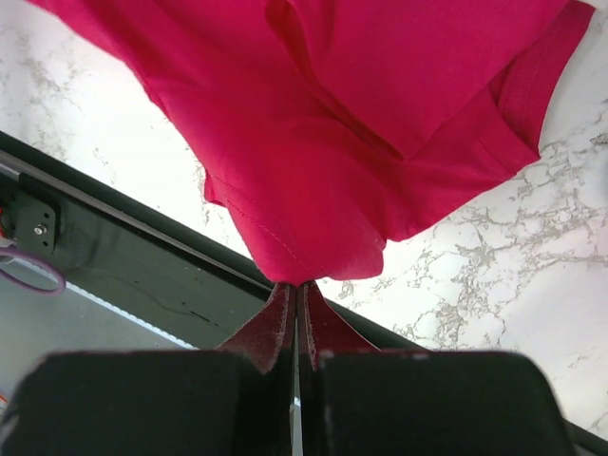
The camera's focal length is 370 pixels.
1. I'd like to know the distance between the spot at x=415, y=124 and the spot at x=68, y=89. In meters, please.
about 0.30 metres
2. Work out how far the spot at x=374, y=331 is from the camera's viewpoint. In meters, please.
about 0.37 metres
3. what is distance between the spot at x=526, y=349 and the spot at x=464, y=211
In meters, please.
about 0.15 metres
4. What's the camera-distance offset of the spot at x=526, y=349 beyond the spot at x=464, y=211 in meters?
about 0.05 metres
